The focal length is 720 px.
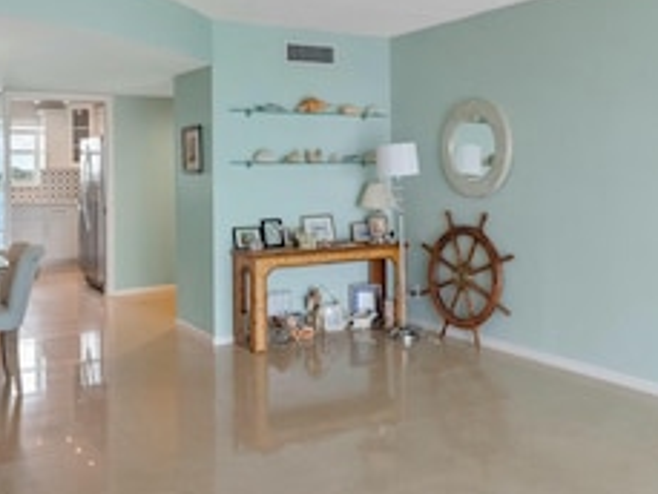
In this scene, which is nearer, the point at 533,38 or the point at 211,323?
the point at 533,38

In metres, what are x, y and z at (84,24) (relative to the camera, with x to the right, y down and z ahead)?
(-1.38, -1.28, 3.96)

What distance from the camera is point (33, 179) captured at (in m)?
9.00

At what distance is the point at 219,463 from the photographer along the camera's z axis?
3.30 metres

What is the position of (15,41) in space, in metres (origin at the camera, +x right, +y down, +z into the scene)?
(-1.92, -1.28, 4.28)

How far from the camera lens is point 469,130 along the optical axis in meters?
5.24

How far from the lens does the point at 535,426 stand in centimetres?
371

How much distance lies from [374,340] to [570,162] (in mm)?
2013

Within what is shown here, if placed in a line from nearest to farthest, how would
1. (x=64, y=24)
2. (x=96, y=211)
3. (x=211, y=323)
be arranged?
(x=64, y=24) → (x=211, y=323) → (x=96, y=211)

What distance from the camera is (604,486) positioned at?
3044 mm

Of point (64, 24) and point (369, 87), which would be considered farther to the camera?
point (369, 87)

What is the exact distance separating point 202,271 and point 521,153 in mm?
2569

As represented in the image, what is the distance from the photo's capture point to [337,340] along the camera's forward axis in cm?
561

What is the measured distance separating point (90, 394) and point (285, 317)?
1771mm

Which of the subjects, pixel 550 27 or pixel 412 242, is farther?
pixel 412 242

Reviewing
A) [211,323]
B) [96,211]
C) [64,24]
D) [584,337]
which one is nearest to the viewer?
[64,24]

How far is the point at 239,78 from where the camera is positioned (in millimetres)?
5415

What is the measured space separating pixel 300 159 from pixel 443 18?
1554 millimetres

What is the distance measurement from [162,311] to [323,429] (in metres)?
3.38

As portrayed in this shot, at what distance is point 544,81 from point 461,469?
103 inches

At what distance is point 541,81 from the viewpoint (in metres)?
4.64

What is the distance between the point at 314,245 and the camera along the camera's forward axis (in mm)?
5580

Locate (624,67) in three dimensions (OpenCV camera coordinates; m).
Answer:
(1.74, -1.08, 4.13)
